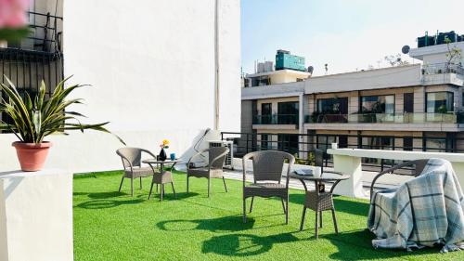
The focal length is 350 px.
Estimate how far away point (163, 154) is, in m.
6.250
